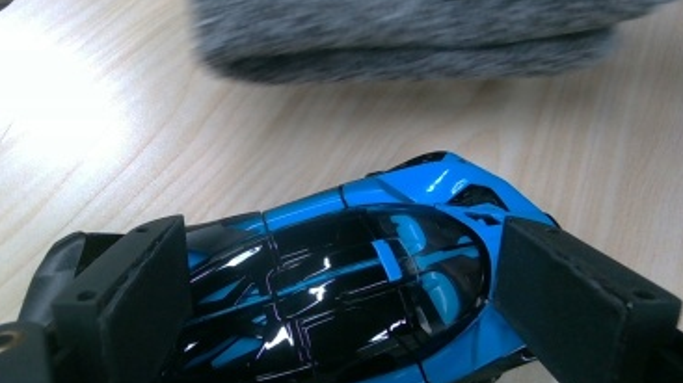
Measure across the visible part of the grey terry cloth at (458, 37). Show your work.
Real size ≈ 14.9 cm
Endpoints: (198, 37), (613, 37)
Size in the image = 613 - 198 = 415 px
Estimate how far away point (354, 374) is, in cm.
9.6
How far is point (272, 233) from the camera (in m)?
0.113
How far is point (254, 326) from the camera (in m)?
0.098
